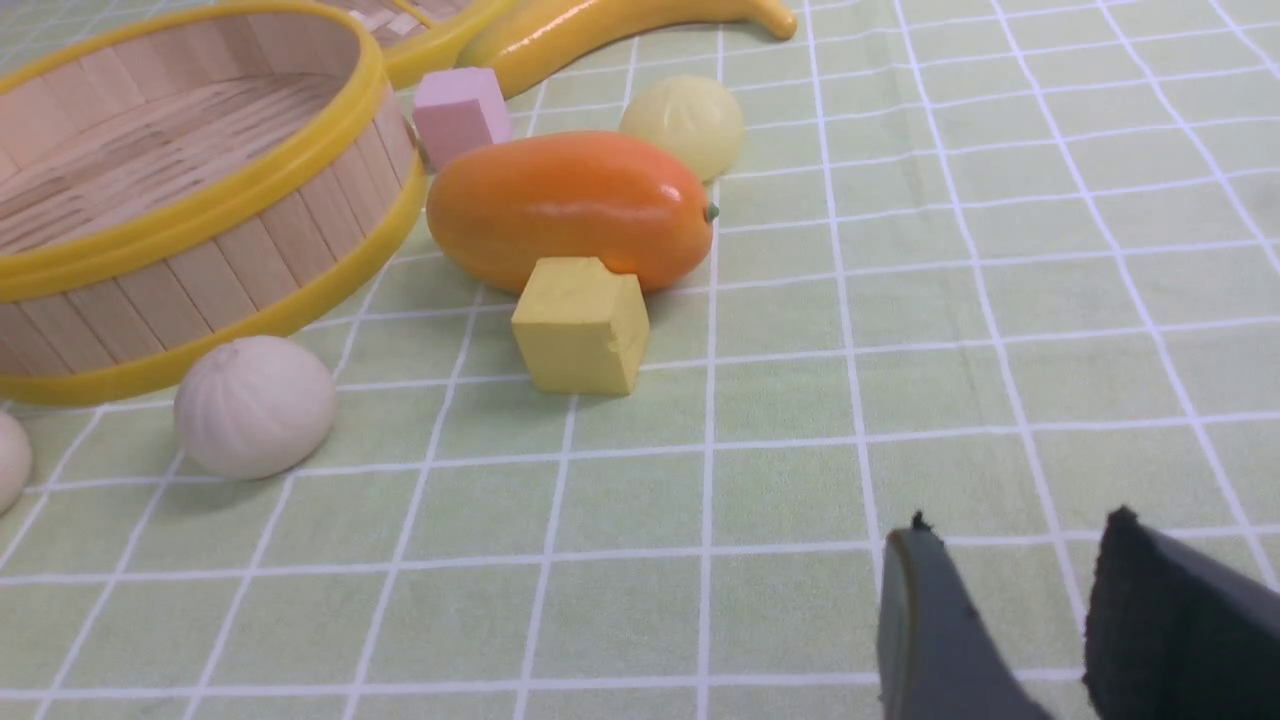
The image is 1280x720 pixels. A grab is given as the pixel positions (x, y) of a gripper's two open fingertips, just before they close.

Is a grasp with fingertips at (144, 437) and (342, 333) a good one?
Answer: No

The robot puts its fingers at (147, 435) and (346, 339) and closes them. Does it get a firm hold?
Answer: No

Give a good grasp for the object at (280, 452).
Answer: [[155, 478], [383, 386]]

